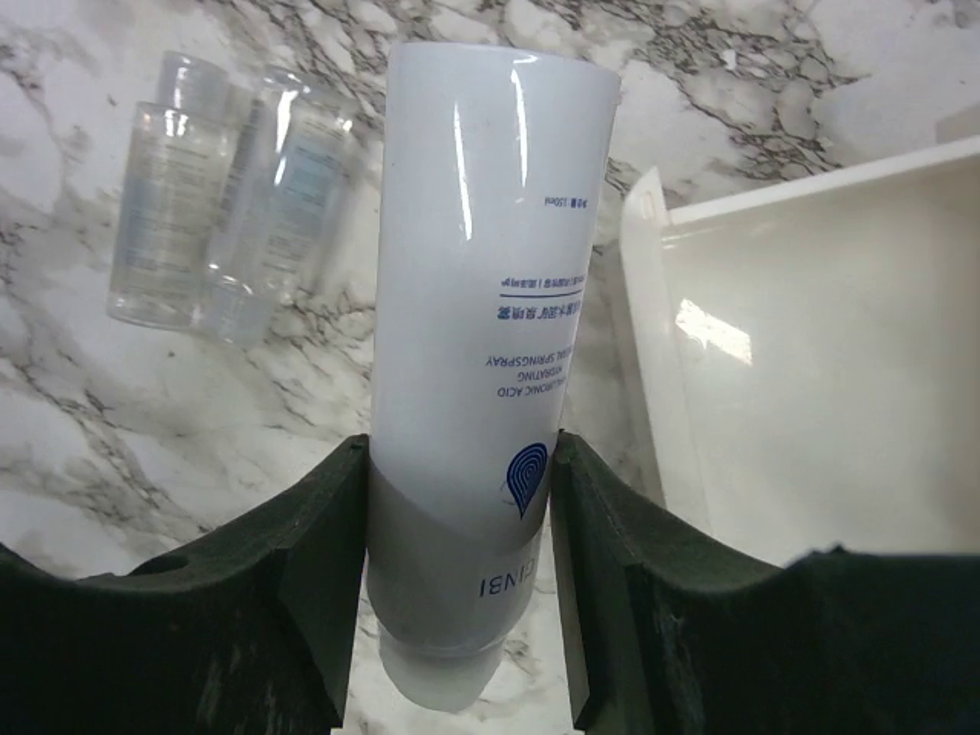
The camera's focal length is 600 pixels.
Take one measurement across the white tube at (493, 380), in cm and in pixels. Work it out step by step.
Actual span ≈ 3.9 cm
Edge pixels: (373, 367), (564, 388)
Span in the image = √((564 − 373)² + (388 − 367)²) = 192 px
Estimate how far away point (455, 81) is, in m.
0.10
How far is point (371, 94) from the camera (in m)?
0.28
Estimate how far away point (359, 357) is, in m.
0.29
